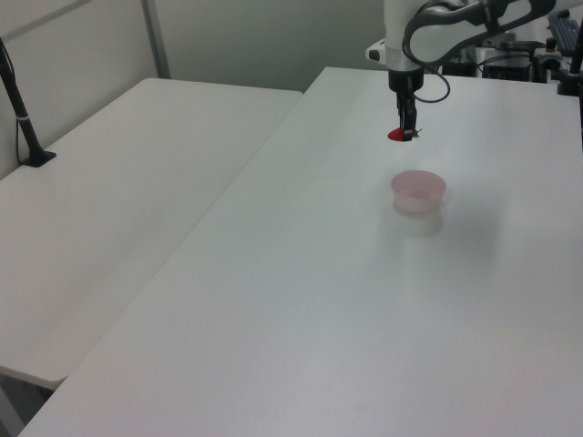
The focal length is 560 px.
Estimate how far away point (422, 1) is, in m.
1.054
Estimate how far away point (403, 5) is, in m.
1.057
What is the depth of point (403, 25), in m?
1.081
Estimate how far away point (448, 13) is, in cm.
97.1
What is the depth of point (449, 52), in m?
0.987
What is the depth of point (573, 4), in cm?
90.0
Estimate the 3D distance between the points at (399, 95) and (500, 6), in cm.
34.7
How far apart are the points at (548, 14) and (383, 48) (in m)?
0.337
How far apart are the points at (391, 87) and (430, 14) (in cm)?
23.5
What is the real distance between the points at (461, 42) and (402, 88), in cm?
22.0
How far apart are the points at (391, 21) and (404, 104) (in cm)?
18.4
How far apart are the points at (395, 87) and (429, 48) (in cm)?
19.9
